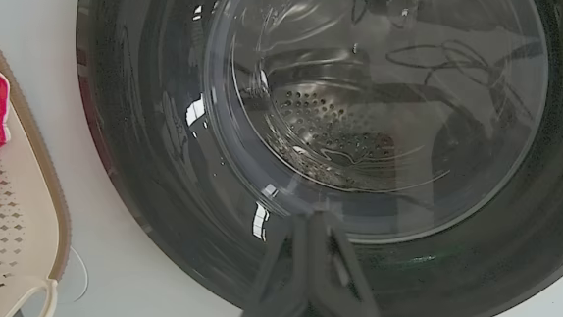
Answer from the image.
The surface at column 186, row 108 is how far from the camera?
approximately 46cm
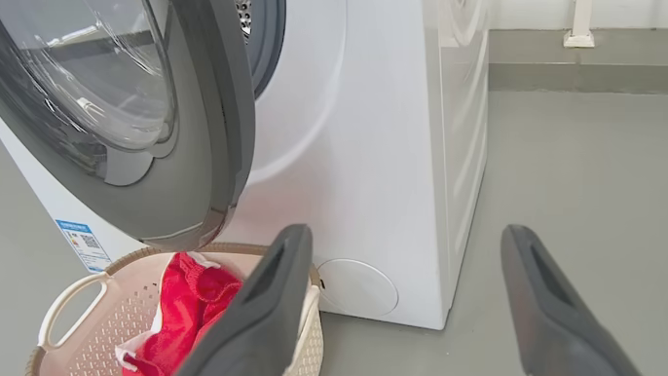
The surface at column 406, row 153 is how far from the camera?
approximately 46cm
